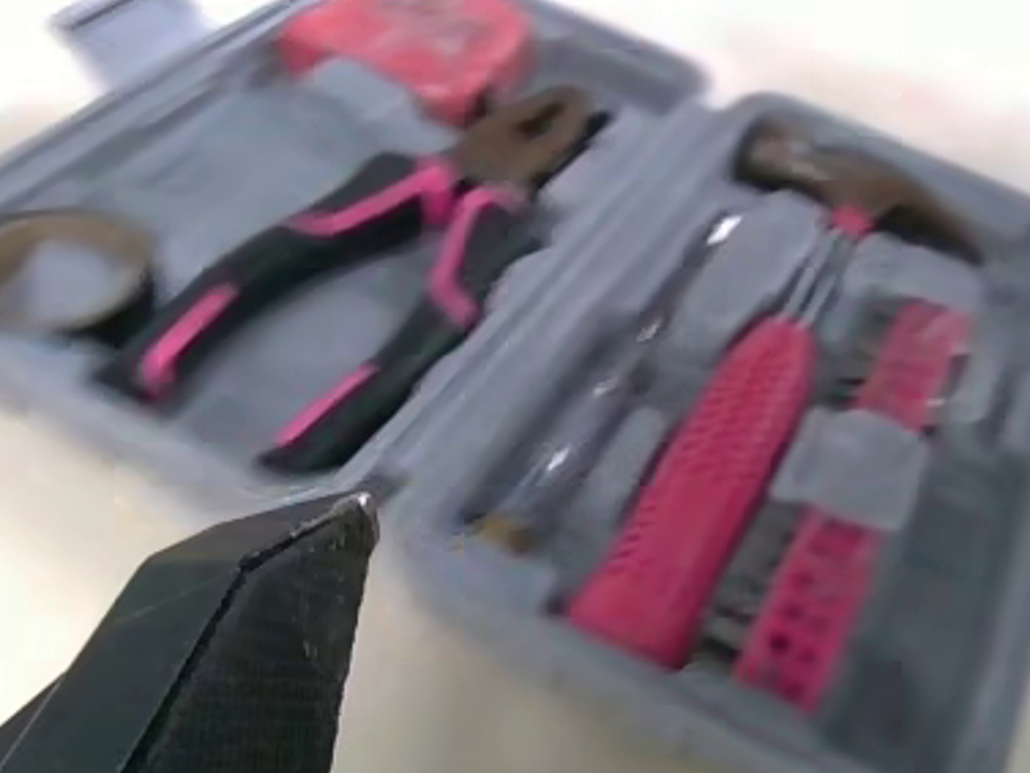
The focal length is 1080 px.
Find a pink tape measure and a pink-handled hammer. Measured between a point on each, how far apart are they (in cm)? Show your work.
Pink tape measure: at (405, 28), depth ≈ 30.7 cm
Pink-handled hammer: at (708, 484), depth ≈ 22.1 cm
Difference across the image ≈ 15.1 cm
Depth difference = 30.7 - 22.1 = 8.6 cm
Straight-line distance = sqrt(difference across the image^2 + depth difference^2) = sqrt(15.1^2 + 8.6^2) = 17.4 cm
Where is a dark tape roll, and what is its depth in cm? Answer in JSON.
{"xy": [47, 266], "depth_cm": 23.6}
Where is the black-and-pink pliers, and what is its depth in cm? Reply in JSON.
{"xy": [471, 263], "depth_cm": 25.1}
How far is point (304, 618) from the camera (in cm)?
8.3
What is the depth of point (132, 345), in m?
0.217
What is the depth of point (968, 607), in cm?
22.2
